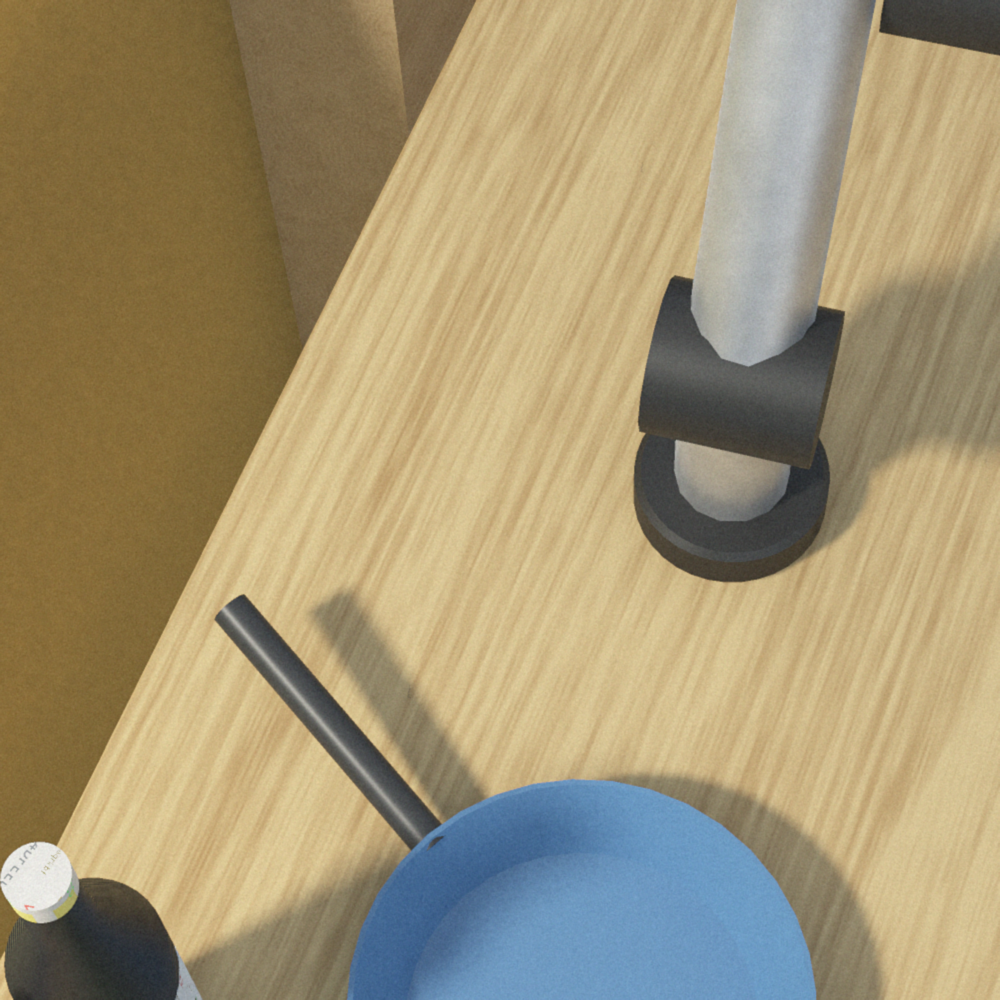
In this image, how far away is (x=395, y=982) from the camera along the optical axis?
52.28 inches

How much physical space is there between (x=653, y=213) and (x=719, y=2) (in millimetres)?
168

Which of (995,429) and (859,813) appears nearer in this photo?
(859,813)

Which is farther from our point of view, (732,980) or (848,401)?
(848,401)

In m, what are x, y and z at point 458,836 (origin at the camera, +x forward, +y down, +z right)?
(1.341, 0.179, -0.022)

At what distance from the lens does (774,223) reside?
48.91 inches

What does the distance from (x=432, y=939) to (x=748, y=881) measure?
0.172 metres

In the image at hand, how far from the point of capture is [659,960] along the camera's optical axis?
133.9 cm

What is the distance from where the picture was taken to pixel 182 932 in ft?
4.467

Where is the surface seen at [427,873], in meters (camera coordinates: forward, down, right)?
(1.338, 0.198, -0.038)

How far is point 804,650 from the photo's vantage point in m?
1.423

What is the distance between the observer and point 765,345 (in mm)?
1288

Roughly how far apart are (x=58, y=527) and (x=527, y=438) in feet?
1.522

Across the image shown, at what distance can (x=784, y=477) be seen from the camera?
1.407 m

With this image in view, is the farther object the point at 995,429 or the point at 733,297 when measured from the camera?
the point at 995,429

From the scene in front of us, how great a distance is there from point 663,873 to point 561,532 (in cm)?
21.5

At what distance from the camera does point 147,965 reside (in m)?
1.148

